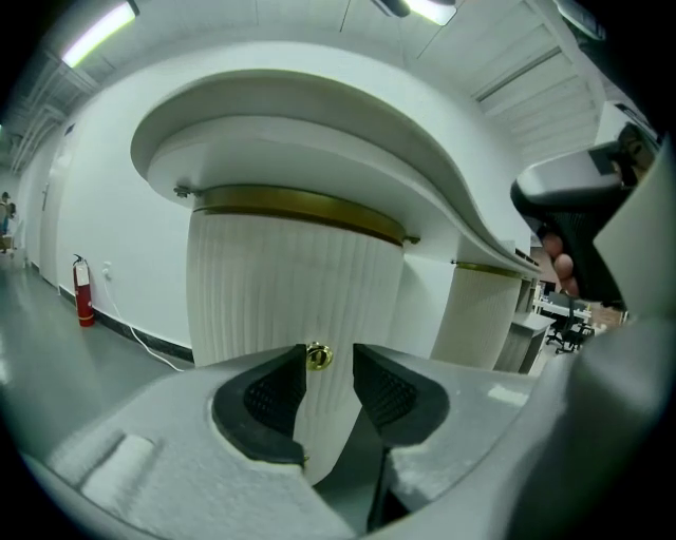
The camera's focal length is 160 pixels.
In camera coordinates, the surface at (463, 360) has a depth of 46.0 centimetres.
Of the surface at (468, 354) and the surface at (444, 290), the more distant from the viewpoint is the surface at (444, 290).
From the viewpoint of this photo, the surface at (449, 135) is 78.3 centimetres away.
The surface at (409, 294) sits 80.1 centimetres from the camera.
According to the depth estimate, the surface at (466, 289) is 48.2 centimetres from the camera.
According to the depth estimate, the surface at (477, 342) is 42.6 centimetres from the camera.
